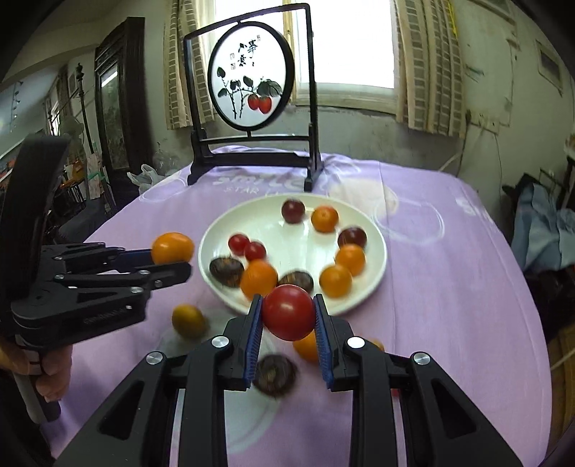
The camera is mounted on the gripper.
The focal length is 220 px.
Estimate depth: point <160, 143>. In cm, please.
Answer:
134.6 centimetres
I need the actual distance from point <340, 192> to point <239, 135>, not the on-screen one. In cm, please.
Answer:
96.7 centimetres
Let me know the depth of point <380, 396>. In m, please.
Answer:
0.048 metres
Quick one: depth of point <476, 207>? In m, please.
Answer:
0.376 metres
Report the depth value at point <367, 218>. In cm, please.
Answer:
32.9 centimetres
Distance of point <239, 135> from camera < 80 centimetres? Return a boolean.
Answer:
false
